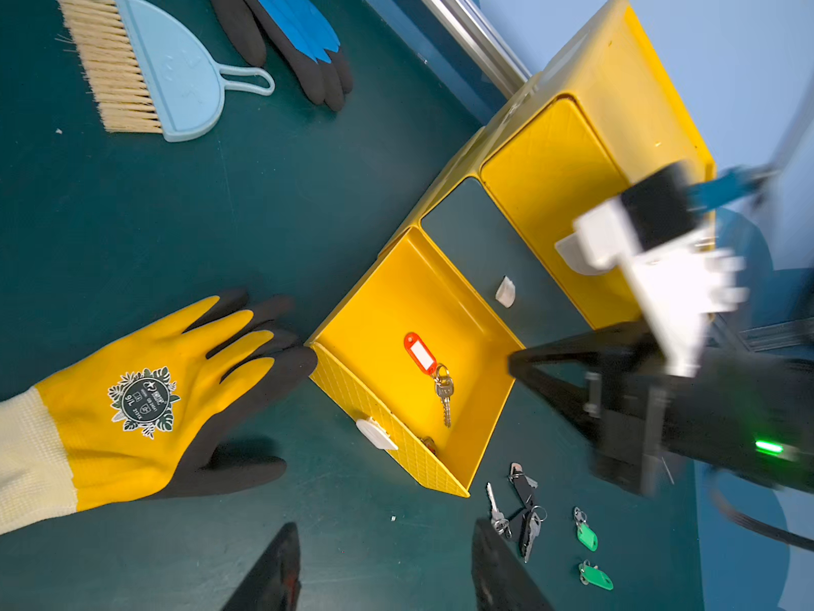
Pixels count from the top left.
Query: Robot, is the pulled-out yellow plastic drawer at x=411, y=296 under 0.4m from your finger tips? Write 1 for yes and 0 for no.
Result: 1
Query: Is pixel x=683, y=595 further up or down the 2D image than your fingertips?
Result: down
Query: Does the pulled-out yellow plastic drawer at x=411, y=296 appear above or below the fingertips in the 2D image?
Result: above
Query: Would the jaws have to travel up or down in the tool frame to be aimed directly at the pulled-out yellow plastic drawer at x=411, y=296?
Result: down
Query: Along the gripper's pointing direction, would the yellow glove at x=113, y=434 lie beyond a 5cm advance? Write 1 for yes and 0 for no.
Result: 1
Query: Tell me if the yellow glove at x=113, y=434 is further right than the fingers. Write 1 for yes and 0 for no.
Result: 0
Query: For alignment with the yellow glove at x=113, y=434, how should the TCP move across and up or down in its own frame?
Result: left 0.165m, then down 0.060m
